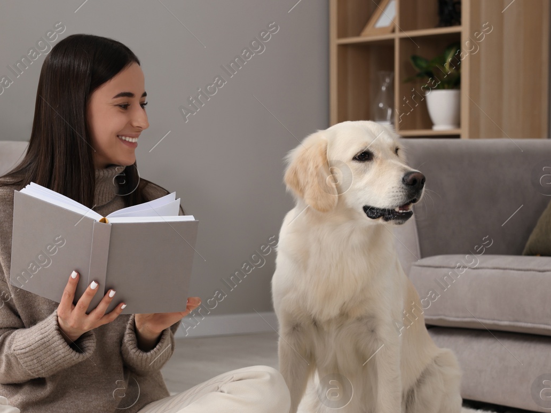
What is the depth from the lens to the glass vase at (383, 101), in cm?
437.1
